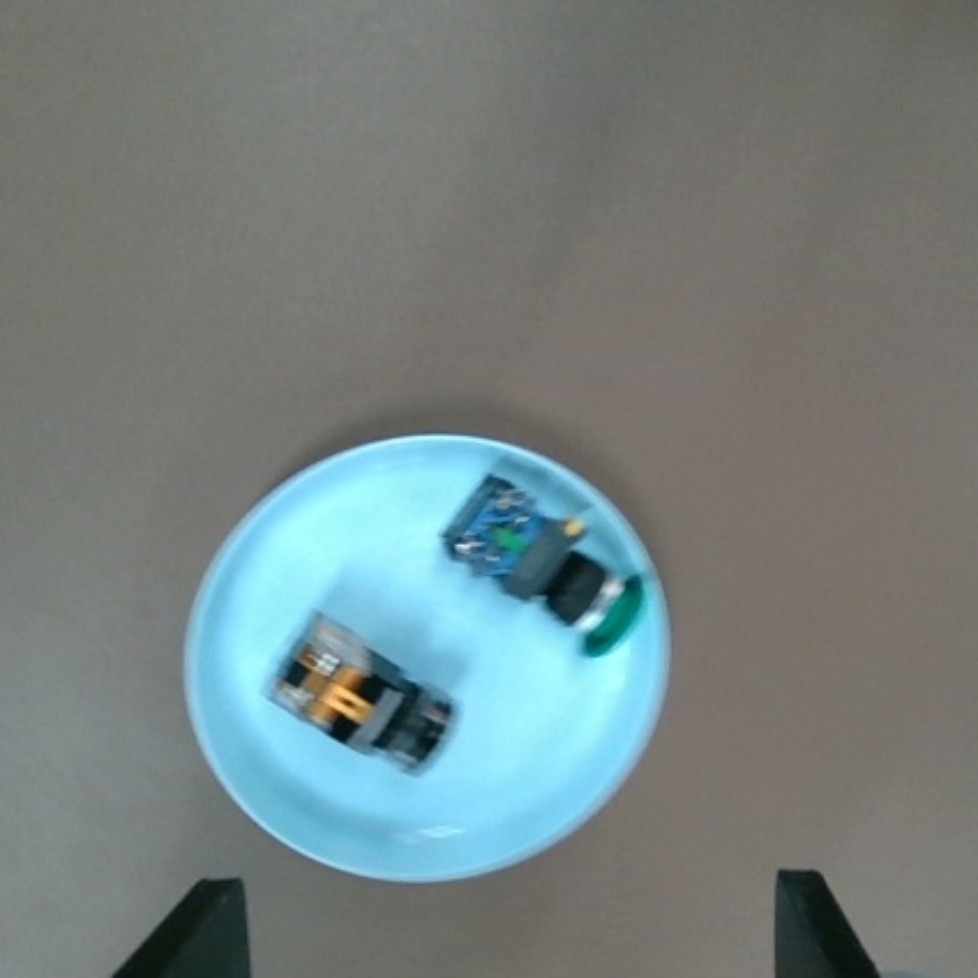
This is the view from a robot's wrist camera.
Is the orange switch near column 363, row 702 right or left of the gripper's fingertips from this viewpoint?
left
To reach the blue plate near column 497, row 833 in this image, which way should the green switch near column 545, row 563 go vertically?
down
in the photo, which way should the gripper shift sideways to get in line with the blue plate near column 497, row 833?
left
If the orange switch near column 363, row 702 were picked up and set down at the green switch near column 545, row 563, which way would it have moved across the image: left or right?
right
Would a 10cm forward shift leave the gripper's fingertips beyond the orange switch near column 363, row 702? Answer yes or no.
no
